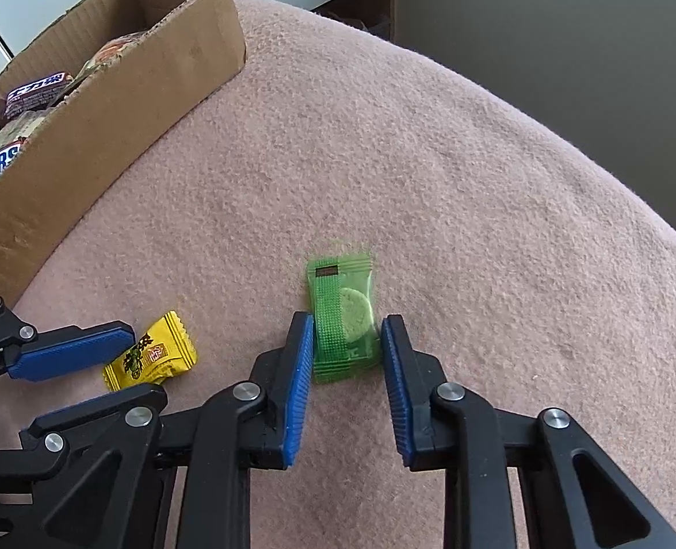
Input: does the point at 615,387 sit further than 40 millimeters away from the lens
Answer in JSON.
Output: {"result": true}
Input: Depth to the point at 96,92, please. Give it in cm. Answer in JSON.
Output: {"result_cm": 11.4}
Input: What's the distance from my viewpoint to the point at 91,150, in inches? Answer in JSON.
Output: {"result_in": 5.3}
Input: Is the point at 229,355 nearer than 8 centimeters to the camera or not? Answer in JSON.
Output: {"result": false}
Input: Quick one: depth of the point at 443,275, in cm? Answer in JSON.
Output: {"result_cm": 13.2}
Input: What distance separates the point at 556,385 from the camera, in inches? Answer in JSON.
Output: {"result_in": 4.5}
